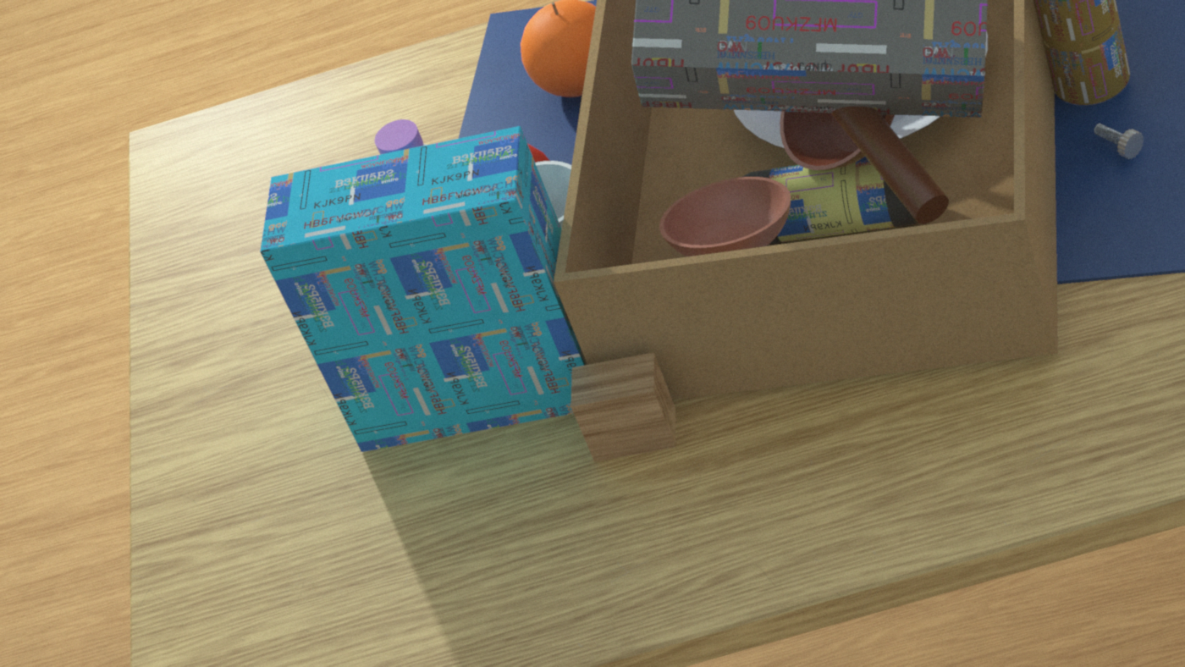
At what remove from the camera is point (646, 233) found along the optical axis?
2006 millimetres

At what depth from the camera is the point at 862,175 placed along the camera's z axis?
191.1cm

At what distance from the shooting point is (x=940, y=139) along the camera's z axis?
198.8 centimetres

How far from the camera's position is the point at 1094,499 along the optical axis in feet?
5.69

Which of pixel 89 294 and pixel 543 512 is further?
pixel 89 294

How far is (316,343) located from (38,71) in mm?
1690

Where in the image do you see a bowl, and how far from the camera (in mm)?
(726, 216), 1922 mm

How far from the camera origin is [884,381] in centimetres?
185.2

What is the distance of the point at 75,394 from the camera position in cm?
302.2

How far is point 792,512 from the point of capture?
1.80m

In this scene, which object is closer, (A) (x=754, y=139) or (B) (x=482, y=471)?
(B) (x=482, y=471)

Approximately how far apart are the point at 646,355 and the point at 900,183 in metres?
0.20

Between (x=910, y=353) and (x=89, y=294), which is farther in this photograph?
(x=89, y=294)

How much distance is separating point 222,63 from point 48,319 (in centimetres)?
41.4

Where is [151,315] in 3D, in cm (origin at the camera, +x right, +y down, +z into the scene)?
(-32.3, -1.3, 210.5)

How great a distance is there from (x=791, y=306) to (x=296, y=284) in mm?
315

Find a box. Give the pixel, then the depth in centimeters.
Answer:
(427, 287), 182.9 centimeters

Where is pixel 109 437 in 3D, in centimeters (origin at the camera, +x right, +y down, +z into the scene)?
(-49.8, 10.7, 296.1)

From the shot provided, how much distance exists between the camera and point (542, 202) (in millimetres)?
1845
